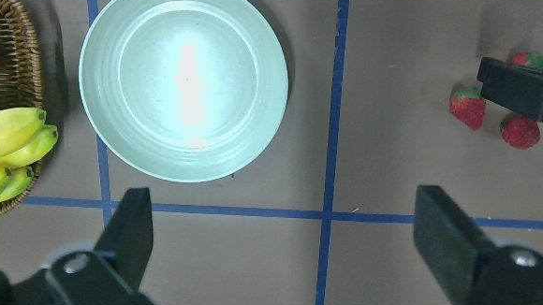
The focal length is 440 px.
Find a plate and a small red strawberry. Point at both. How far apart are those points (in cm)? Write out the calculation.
Plate: at (183, 69), depth ≈ 42.6 cm
Small red strawberry: at (466, 105), depth ≈ 39.7 cm
Gap in the image plane ≈ 26.3 cm
Depth gap = 42.6 - 39.7 = 2.9 cm
Straight-line distance = √(gap in the image plane² + depth gap²) = √(26.3² + 2.9²) = 26.5 cm
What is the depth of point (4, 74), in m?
0.437
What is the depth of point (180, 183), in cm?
46.7
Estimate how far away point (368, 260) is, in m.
0.478
